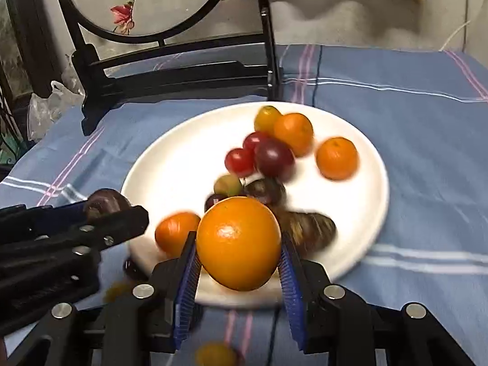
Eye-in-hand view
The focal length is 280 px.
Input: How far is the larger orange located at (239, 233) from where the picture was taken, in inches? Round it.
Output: 4 inches.
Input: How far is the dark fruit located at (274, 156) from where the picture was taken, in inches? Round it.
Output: 10 inches.
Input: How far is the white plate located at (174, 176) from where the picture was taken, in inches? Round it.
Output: 12 inches.
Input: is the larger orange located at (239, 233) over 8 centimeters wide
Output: No.
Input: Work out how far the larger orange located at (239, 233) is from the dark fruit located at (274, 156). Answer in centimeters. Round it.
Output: 17 centimeters.
